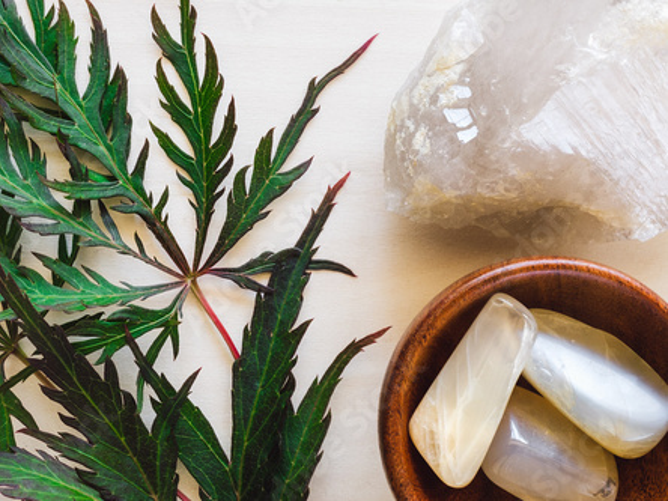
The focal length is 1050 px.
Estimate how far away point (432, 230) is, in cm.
17.1
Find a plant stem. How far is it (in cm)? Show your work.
Position in the image: (214, 318)
Opposite edges: (191, 280), (238, 357)
Size in the image = sqrt((238 - 191)^2 + (357 - 280)^2) = 90 px
Physical size: about 1.4 cm
Depth = focal length * physical size / size in the image = 1050 * 1.4 / 90 = 16.3 cm
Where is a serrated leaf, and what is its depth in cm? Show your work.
Position in the image: (270, 364)
Opposite edges: (239, 497), (345, 178)
Size in the image = sqrt((345 - 239)^2 + (497 - 178)^2) = 336 px
Physical size: about 5.1 cm
Depth = focal length * physical size / size in the image = 1050 * 5.1 / 336 = 15.9 cm
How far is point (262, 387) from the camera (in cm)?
16.0
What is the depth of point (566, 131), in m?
0.149
